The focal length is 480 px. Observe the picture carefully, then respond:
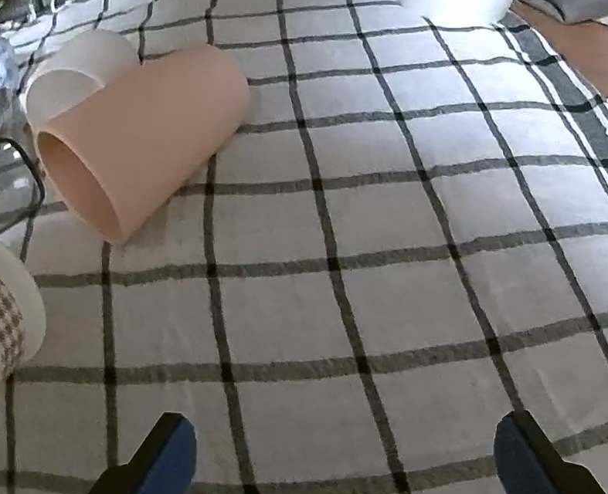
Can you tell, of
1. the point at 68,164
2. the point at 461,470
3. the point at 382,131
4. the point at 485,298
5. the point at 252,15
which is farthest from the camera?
the point at 252,15

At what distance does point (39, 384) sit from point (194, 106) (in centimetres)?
15.8

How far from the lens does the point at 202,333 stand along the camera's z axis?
211mm

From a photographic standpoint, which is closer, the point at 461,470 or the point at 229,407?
the point at 461,470

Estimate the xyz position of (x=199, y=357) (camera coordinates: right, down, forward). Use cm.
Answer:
(-4.7, 4.8, 20.4)

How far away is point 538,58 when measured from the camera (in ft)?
1.06

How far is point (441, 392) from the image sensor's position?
0.19 metres

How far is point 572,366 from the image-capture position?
18.7 cm

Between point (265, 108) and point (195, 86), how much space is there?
2.91 inches

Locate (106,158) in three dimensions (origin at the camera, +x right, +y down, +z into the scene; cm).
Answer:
(-8.7, -4.0, 19.6)

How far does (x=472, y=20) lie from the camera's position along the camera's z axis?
35.7 centimetres

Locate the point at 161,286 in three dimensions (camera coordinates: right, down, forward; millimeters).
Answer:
(-70, 19, 226)

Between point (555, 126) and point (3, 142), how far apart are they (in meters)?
0.34

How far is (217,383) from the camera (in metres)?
0.20

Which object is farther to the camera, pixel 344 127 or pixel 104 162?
pixel 344 127

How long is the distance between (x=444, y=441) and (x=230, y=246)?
0.451 ft

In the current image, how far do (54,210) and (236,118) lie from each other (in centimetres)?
12.4

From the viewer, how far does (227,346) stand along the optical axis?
0.676ft

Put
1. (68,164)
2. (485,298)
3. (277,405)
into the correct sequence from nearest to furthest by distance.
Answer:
(277,405)
(485,298)
(68,164)

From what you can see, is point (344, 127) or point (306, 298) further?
point (344, 127)

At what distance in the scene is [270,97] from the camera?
12.04 inches

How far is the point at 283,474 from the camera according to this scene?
0.17 metres

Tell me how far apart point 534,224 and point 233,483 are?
0.644 ft
